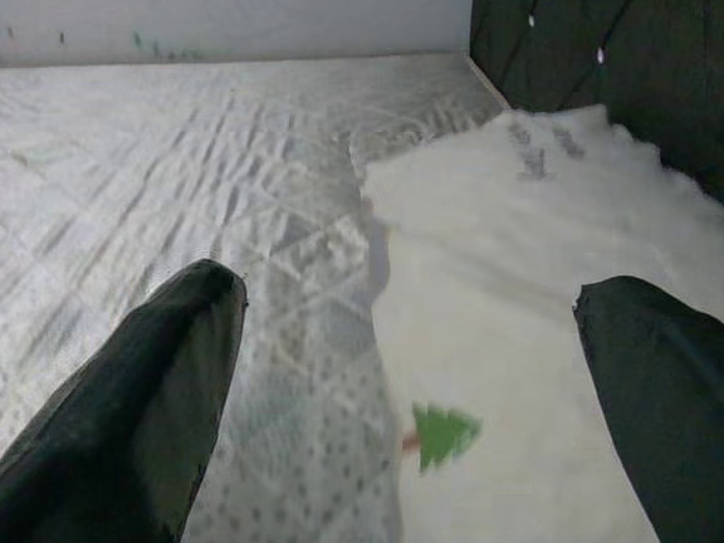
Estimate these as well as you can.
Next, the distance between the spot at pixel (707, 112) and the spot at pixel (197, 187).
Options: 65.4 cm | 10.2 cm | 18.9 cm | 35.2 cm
65.4 cm
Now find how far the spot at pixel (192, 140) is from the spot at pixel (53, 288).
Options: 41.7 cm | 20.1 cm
41.7 cm
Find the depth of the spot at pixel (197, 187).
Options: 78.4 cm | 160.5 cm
78.4 cm
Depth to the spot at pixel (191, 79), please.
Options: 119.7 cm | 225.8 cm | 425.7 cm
119.7 cm
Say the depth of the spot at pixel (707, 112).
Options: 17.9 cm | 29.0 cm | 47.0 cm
47.0 cm
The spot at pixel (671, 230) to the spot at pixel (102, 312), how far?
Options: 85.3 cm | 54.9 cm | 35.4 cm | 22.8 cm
54.9 cm
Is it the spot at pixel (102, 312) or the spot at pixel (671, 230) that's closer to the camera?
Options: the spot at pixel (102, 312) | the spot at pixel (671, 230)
the spot at pixel (671, 230)
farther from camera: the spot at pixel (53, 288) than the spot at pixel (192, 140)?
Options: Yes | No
No
